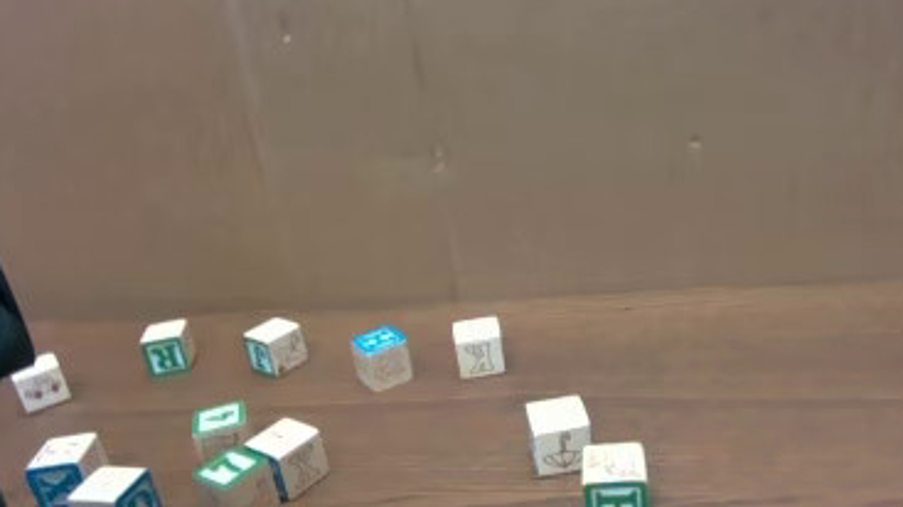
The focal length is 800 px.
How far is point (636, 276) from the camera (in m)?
0.634
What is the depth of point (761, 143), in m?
0.573
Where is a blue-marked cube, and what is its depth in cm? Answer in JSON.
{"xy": [72, 456], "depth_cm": 45.5}
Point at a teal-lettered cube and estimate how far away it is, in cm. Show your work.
Location: (613, 459)
Edges: (584, 488), (648, 488)
Size in pixels = 648 - 584 = 64 px
Actual size ~ 3.0 cm
Distance = focal length * actual size / size in pixels = 800 * 3.0 / 64 = 37.5 cm
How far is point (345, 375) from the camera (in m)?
0.568
